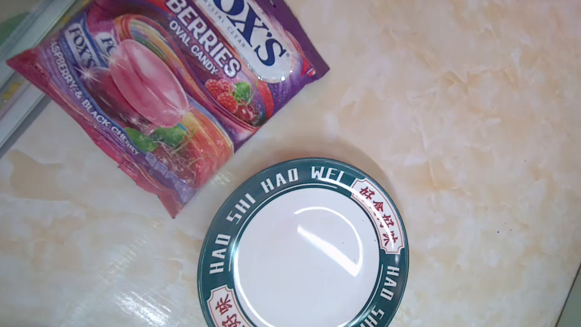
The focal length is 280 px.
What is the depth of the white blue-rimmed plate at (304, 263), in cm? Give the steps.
True size ~ 17.9 cm
Opposite edges: (198, 268), (407, 268)
Size in the image = 407 - 198 = 209 px
Depth = focal length * true size / size in the image = 280 * 17.9 / 209 = 24.0 cm
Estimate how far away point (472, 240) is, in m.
0.30
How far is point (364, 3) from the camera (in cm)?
23.8
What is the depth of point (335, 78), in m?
0.24
